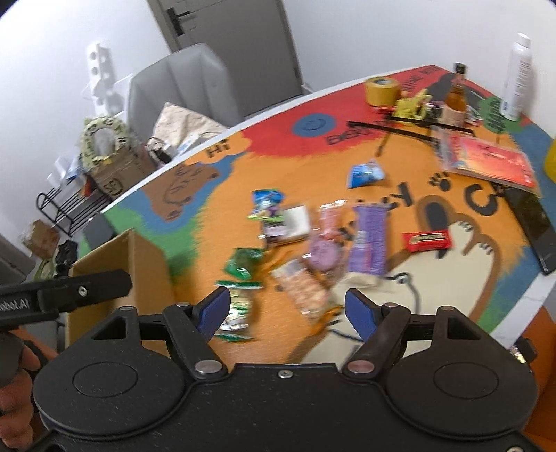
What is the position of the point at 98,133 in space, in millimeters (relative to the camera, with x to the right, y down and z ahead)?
(-1241, -646, 1307)

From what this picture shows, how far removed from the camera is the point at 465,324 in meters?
0.071

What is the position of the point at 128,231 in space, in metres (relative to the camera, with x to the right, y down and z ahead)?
(-0.230, 0.002, 0.330)

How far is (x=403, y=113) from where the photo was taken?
1.526ft

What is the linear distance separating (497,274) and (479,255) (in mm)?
40

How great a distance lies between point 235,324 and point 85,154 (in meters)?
1.781

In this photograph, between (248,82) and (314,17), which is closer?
(314,17)

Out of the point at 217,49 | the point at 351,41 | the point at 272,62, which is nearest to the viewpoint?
the point at 351,41

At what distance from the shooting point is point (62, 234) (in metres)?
1.851

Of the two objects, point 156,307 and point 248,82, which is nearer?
point 156,307

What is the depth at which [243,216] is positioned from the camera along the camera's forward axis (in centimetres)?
42.9

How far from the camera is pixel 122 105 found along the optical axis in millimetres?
1453

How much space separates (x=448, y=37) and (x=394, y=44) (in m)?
0.298

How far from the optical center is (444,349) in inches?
2.25

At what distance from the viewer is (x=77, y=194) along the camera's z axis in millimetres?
1734

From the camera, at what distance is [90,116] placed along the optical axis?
141.1 centimetres

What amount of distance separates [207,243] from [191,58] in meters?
0.908

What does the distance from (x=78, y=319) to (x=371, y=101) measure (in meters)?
0.719

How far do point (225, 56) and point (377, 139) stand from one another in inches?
67.52

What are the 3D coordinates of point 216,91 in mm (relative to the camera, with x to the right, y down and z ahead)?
(-285, -573, 935)

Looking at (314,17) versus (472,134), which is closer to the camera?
(472,134)

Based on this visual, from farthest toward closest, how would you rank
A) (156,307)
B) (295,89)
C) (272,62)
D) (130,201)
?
(295,89) → (272,62) → (130,201) → (156,307)

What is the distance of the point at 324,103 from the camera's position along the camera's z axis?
579 millimetres
